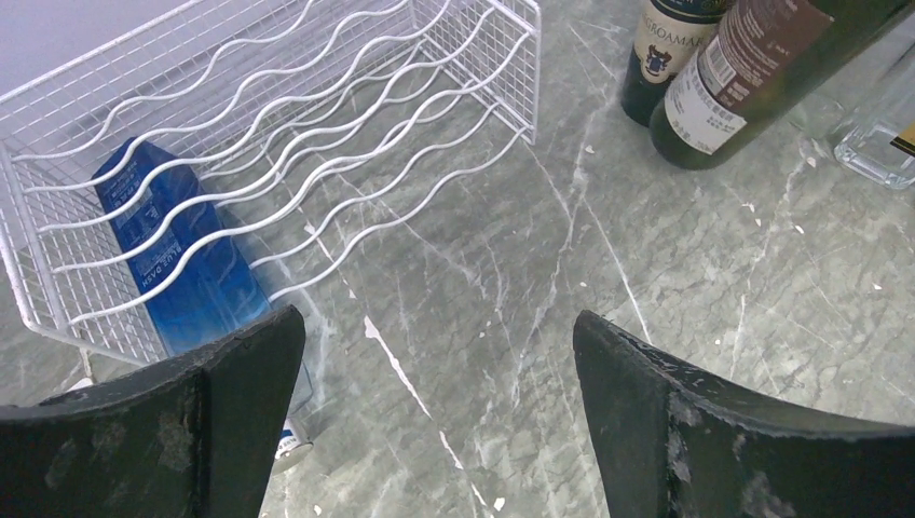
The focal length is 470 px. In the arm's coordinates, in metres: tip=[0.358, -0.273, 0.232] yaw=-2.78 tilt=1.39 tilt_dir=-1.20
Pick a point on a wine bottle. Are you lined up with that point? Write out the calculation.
Wine bottle: pixel (782, 42)
Where the gripper would land if it went straight down: (475, 430)
Gap right in the picture ≈ 0.187 m
Gap up in the picture ≈ 0.180 m
Picture right, in the arm's axes = (cos(yaw), sin(yaw)) = (cos(-2.78), sin(-2.78)) = (-0.935, -0.354)
Picture up, in the arm's axes = (-sin(yaw), cos(yaw)) = (0.354, -0.935)
Move = gap right × picture right + gap up × picture up = 0.187 × (-0.935, -0.354) + 0.180 × (0.354, -0.935) = (-0.111, -0.234) m
Target = tip + move = (0.358, -0.273) + (-0.111, -0.234) = (0.247, -0.507) m
Length of the move = √((-0.111)² + (-0.234)²) = 0.259 m
Lined up (within 0.02 m)? 0.259 ≥ 0.02, so no
